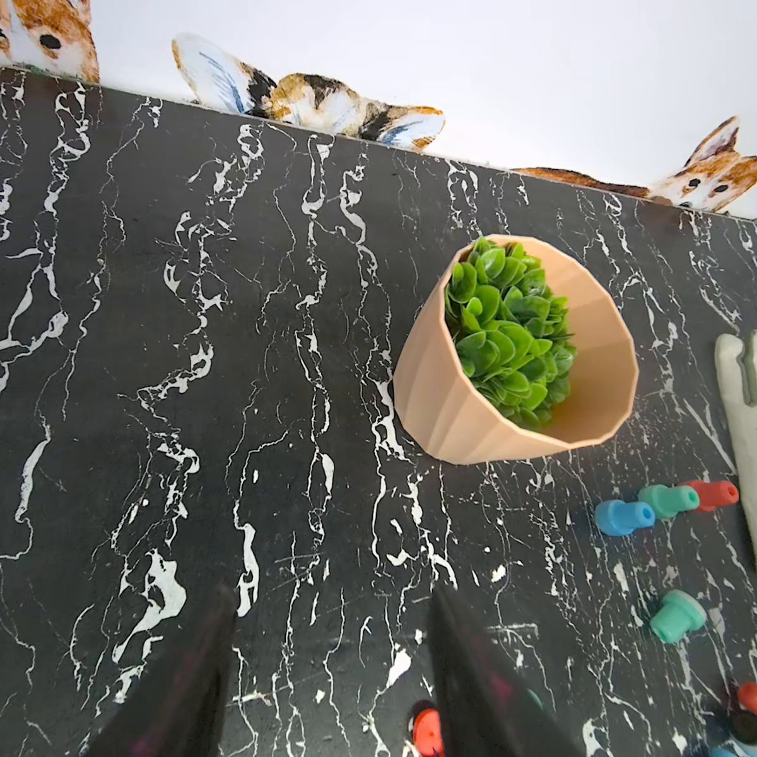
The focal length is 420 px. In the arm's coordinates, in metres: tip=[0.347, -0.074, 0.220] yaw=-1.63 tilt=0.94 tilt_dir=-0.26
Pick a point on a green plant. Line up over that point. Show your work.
Green plant: pixel (506, 319)
Where the gripper would land: (254, 595)
Error right in the picture ≈ 0.121 m
Error up in the picture ≈ 0.134 m
Picture right, in the arm's axes = (cos(yaw), sin(yaw)) = (cos(-1.63), sin(-1.63)) = (-0.059, -0.998)
Picture up, in the arm's axes = (-sin(yaw), cos(yaw)) = (0.998, -0.059)
Move = error right * picture right + error up * picture up = 0.121 * (-0.059, -0.998) + 0.134 * (0.998, -0.059) = (0.127, -0.129) m
Goal = tip + move = (0.347, -0.074) + (0.127, -0.129) = (0.474, -0.203) m
Distance to move = sqrt(0.127^2 + (-0.129)^2) = 0.181 m
Lined up already (within 0.02 m)? 0.181 >= 0.02, so no
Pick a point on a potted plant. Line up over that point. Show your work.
Potted plant: pixel (519, 369)
Where the gripper would land: (254, 595)
Error right in the picture ≈ 0.137 m
Error up in the picture ≈ 0.114 m
Picture right, in the arm's axes = (cos(yaw), sin(yaw)) = (cos(-1.63), sin(-1.63)) = (-0.059, -0.998)
Picture up, in the arm's axes = (-sin(yaw), cos(yaw)) = (0.998, -0.059)
Move = error right * picture right + error up * picture up = 0.137 * (-0.059, -0.998) + 0.114 * (0.998, -0.059) = (0.106, -0.143) m
Goal = tip + move = (0.347, -0.074) + (0.106, -0.143) = (0.453, -0.217) m
Distance to move = sqrt(0.106^2 + (-0.143)^2) = 0.178 m
Lined up already (within 0.02 m)? 0.178 >= 0.02, so no
